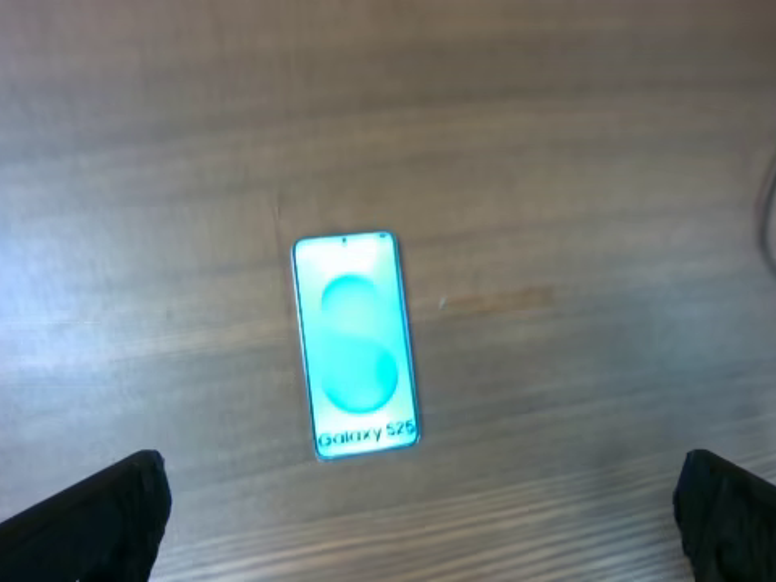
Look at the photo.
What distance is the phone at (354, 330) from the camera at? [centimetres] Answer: 35.0cm or so.
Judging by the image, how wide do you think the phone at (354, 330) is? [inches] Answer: My estimate is 2.8in.
